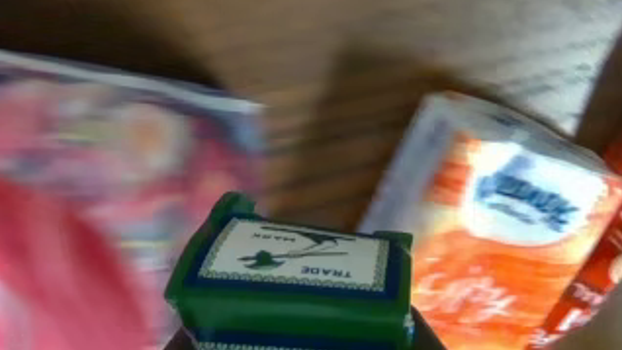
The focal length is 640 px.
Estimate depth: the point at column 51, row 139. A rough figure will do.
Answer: ~10 centimeters
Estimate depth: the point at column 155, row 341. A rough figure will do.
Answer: ~12 centimeters
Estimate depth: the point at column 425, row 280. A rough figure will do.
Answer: ~16 centimeters
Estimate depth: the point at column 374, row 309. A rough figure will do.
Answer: ~7 centimeters
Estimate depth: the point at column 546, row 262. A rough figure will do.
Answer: ~16 centimeters
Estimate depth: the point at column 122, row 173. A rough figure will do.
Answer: ~11 centimeters
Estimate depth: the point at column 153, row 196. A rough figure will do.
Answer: ~11 centimeters
